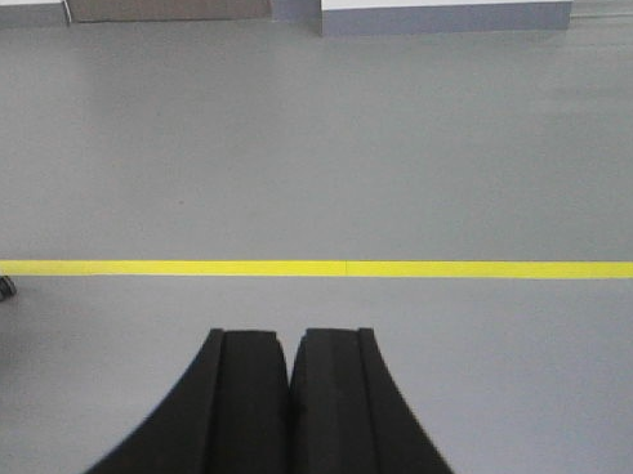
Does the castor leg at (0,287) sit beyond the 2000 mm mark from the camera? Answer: No
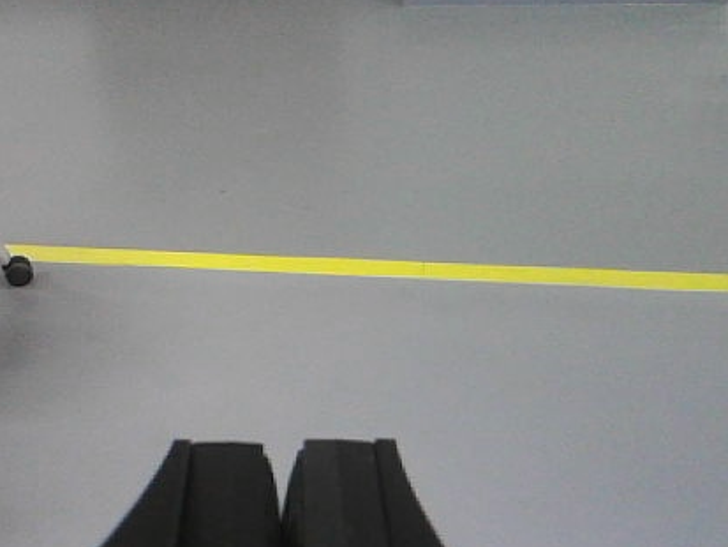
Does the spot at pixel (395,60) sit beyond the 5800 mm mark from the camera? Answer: No
